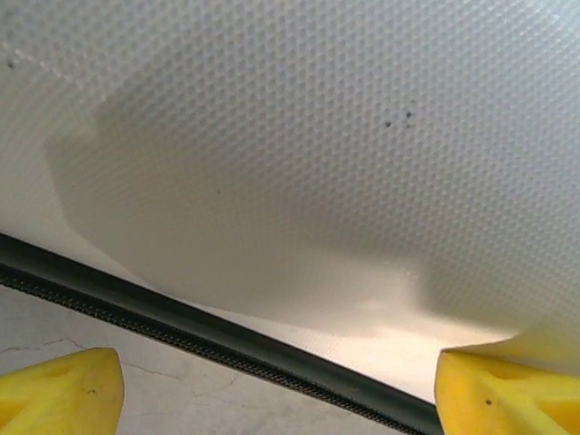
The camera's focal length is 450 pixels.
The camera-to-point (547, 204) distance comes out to 7.7 cm.
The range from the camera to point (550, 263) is 8.2 cm.
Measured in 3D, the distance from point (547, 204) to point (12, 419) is 9.3 cm.
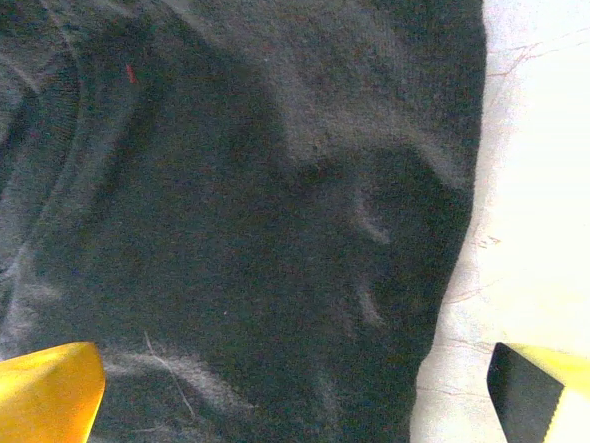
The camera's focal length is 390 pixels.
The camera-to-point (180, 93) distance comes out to 11.5 cm.
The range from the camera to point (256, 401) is 12.9 cm.
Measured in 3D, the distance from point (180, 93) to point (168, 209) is 3.6 cm.
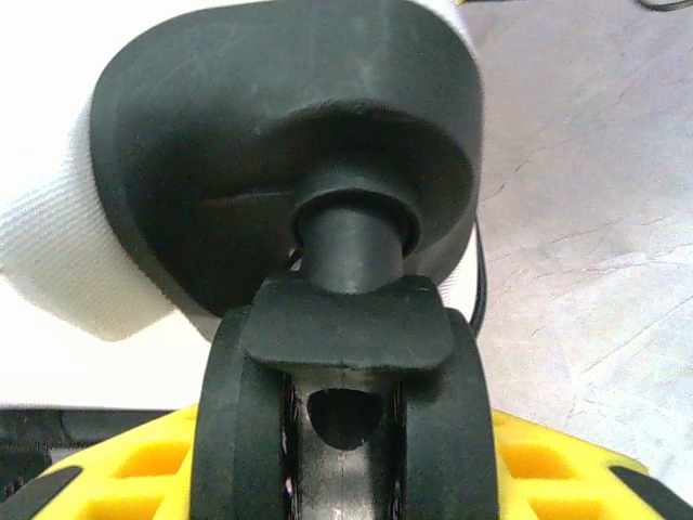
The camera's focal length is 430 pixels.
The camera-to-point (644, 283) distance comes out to 29.5 cm.
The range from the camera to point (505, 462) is 6.9 cm.
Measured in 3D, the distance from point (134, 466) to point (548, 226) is 32.6 cm.
